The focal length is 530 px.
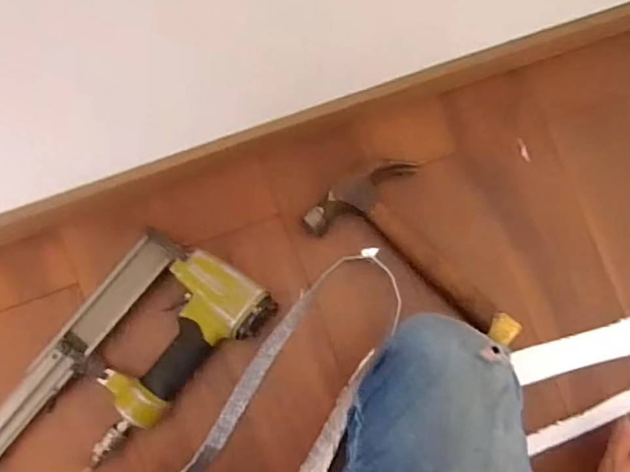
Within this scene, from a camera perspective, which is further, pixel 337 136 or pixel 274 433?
pixel 337 136

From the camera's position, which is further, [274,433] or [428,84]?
[428,84]

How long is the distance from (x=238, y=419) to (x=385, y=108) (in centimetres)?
41.8

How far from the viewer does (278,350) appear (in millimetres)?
617

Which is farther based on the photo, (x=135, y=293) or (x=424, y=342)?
(x=135, y=293)

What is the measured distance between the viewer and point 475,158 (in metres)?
0.694

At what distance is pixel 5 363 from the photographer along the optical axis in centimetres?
62.5

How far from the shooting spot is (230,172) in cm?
65.6

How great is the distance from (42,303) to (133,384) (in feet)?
0.522

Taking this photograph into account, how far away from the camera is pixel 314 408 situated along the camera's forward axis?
24.29 inches

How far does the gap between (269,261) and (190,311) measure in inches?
4.49

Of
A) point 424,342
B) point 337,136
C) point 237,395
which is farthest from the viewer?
point 337,136

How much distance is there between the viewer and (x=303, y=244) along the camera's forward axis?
2.120 ft

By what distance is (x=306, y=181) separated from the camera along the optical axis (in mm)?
673

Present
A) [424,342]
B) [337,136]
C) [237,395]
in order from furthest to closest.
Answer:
[337,136]
[237,395]
[424,342]

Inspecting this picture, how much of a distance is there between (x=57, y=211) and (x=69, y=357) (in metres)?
0.166

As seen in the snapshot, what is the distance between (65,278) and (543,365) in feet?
1.908

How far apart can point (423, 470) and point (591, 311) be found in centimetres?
35.7

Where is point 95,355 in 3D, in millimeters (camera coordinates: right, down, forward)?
(-241, 135, 601)

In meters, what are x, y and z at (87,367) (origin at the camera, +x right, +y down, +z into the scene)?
(-0.249, 0.148, 0.596)

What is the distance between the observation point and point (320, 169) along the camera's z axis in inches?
26.55

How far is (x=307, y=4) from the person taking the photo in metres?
0.670

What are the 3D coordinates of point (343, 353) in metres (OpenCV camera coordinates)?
(0.036, 0.144, 0.628)
